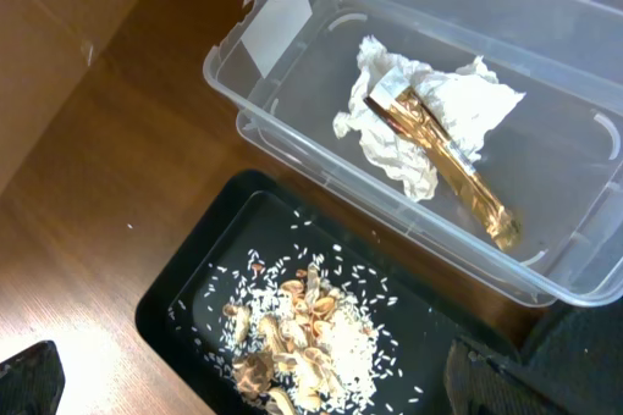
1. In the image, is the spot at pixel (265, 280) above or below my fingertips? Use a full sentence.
The spot at pixel (265, 280) appears above the fingertips in the image.
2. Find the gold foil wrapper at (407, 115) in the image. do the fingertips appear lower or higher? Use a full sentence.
In the image, the fingertips appear lower than the gold foil wrapper at (407, 115).
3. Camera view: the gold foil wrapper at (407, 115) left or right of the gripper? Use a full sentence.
Horizontally, the gold foil wrapper at (407, 115) is offset from the gripper to the right.
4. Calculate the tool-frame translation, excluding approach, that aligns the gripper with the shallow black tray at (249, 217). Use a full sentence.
The sideways and vertical offset from the gripper's axis to the shallow black tray at (249, 217) is 0.8 cm left and 10.0 cm down.
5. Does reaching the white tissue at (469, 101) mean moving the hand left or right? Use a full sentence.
Aligning the TCP with the white tissue at (469, 101) requires a shift to the right.
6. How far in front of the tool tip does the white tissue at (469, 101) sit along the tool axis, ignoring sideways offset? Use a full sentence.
Moving straight along its axis, the tool tip reaches the level of the white tissue at (469, 101) after 26.0 cm.
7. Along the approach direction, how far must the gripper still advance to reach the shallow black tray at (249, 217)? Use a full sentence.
The approach-axis offset between the TCP and the shallow black tray at (249, 217) is 28.8 cm.
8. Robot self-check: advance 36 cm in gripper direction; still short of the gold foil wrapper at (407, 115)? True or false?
false
